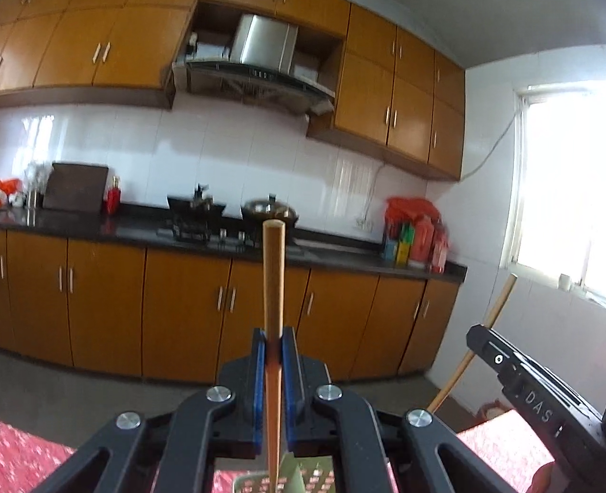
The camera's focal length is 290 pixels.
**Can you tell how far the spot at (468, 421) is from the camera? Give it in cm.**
135

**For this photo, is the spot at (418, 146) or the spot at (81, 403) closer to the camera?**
spot at (81, 403)

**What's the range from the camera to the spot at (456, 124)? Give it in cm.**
182

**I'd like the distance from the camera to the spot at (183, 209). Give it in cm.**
129

